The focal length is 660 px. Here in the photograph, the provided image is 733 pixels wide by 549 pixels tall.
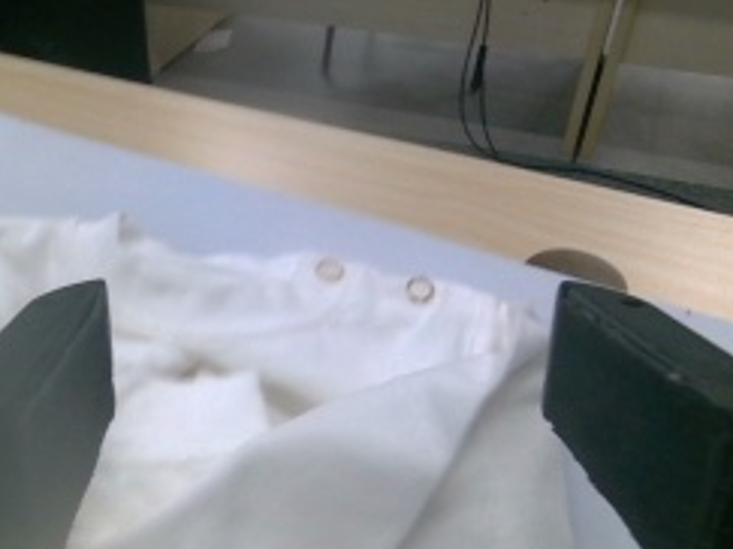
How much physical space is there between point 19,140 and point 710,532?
428 mm

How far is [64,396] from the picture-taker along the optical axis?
2.84 inches

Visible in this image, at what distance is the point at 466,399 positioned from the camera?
217 mm

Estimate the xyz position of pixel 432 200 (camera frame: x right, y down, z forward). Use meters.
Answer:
(0.037, -0.043, 0.389)

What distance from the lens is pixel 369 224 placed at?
1.108ft

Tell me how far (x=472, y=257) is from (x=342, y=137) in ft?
0.510

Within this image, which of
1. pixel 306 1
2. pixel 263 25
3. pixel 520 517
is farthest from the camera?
pixel 263 25

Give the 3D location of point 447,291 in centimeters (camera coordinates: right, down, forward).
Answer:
(3.5, 0.7, 30.3)

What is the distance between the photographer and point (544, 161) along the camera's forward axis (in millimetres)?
1512

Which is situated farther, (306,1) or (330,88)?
(330,88)

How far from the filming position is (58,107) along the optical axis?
46.8 centimetres

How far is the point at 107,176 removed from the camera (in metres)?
0.367

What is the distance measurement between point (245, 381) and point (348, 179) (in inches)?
8.03

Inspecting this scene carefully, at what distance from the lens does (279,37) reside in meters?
2.003

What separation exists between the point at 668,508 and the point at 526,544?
154mm

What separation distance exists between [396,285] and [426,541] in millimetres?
120

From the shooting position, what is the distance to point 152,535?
0.189 meters

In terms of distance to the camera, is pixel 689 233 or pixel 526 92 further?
pixel 526 92

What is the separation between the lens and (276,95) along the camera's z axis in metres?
1.764

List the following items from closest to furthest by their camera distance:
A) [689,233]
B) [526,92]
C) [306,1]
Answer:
[689,233], [306,1], [526,92]

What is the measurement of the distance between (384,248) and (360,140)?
0.133 m

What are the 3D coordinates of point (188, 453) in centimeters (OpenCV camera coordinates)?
(-5.6, 5.6, 19.9)

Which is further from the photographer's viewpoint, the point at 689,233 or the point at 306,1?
the point at 306,1
